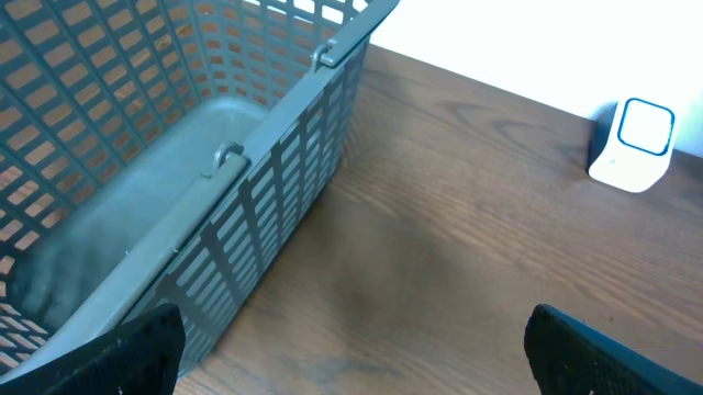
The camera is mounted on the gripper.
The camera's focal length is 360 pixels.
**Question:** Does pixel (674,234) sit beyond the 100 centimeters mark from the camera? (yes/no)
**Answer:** no

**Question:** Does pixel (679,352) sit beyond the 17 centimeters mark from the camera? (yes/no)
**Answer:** yes

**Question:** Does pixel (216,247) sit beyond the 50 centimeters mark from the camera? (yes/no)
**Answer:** no

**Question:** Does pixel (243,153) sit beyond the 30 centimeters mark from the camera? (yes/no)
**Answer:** no

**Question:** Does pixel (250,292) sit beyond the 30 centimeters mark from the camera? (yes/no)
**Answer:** yes

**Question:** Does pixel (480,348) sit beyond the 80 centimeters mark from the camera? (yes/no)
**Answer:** no

